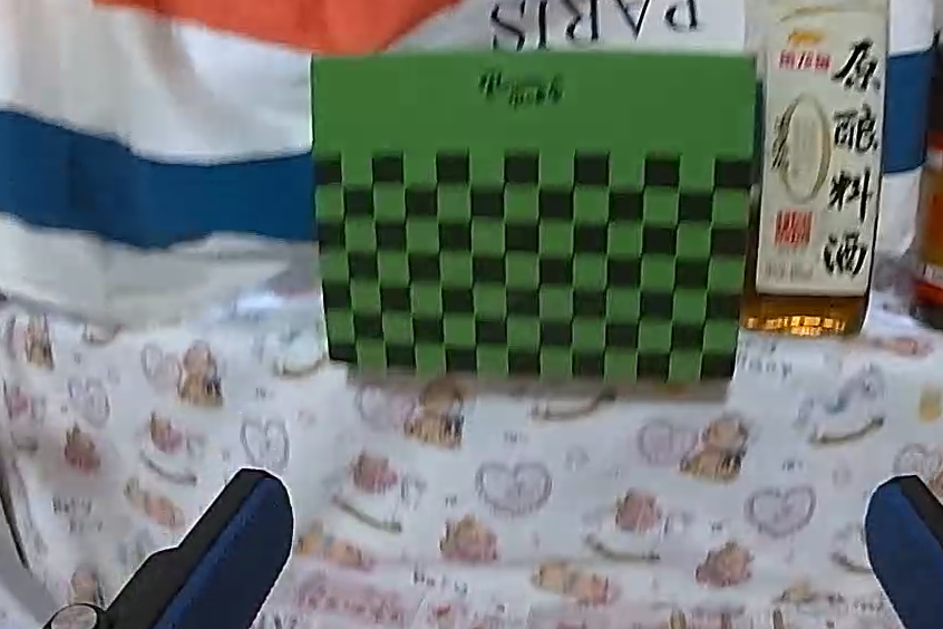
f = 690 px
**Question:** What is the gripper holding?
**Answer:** The gripper isn't holding anything; its jaws are open.

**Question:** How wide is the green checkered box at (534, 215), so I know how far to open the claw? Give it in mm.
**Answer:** My estimate is 173 mm.

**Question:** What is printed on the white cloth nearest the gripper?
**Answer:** It has a print of hearts and small cartoon figures.

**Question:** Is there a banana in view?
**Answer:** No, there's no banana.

